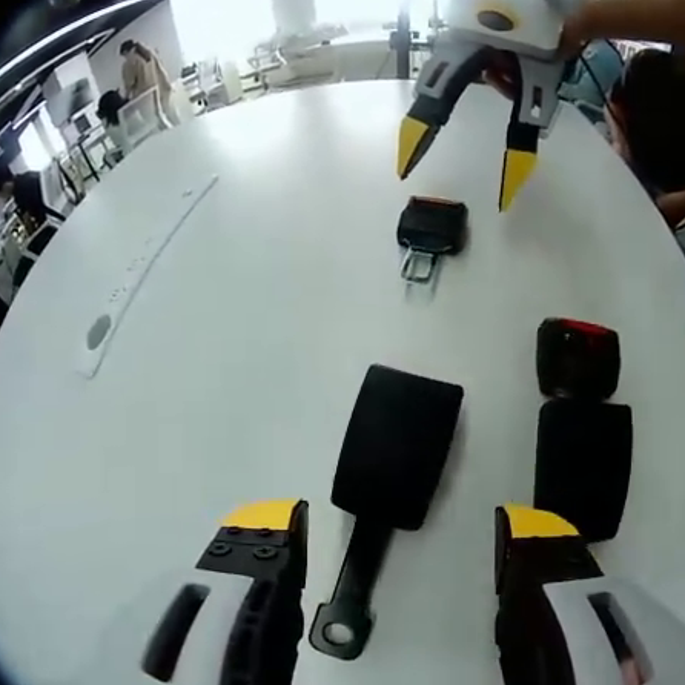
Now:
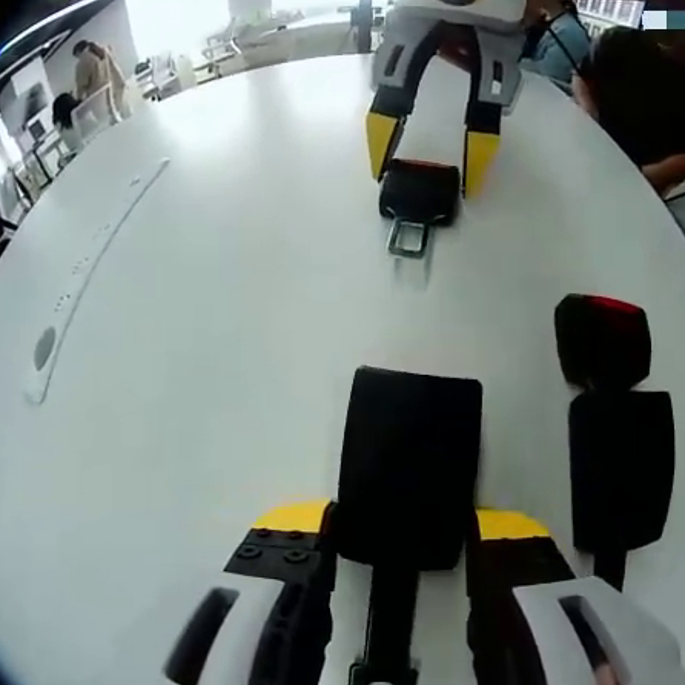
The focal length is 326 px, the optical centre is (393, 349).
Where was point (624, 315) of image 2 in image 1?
[596, 336]
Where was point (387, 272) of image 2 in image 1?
[401, 292]
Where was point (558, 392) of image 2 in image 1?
[534, 400]
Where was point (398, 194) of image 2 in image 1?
[412, 227]
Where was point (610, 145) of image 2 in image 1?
[631, 173]
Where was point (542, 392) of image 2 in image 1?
[520, 399]
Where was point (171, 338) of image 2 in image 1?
[218, 329]
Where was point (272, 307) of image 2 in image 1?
[304, 311]
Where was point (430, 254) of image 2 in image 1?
[437, 280]
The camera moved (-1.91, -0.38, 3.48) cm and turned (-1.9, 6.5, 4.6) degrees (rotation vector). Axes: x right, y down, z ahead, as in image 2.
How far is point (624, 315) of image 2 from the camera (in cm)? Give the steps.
In image 1: (596, 336)
Lens distortion: too large to triangulate
Depth ≈ 12.9 cm
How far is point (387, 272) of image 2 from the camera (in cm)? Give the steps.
In image 1: (401, 292)
Lens distortion: small
Corrected for the turn = (401, 292) rotated by (1.9, -6.5, -4.6) degrees = (359, 282)
Parallax in x = 359 - 387 = -28 px
Pixels from centre = 359 - 393 = -34 px
Depth = (focal length · move right - pixels from centre · move ahead) / parallax = (326 · (-1.91) - (-34) · 3.48) / (-28) = (-622.66 - (-118.32)) / (-28) = -504.34 / (-28) = 18.0 cm
